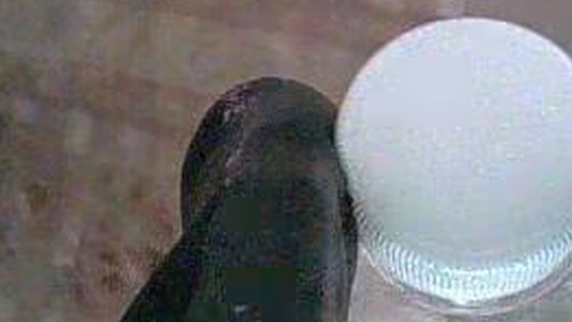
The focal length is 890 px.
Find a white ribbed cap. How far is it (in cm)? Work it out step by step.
Location: (472, 123)
Edge pixels: (446, 22), (511, 295)
Size in pixels = sqrt((511 - 446)**2 + (295 - 22)**2) = 281 px
Physical size ~ 2.9 cm
Depth = focal length * physical size / size in pixels = 890 * 2.9 / 281 = 9.2 cm
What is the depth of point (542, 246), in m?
0.086
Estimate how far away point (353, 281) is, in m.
0.099
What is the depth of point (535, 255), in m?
0.086
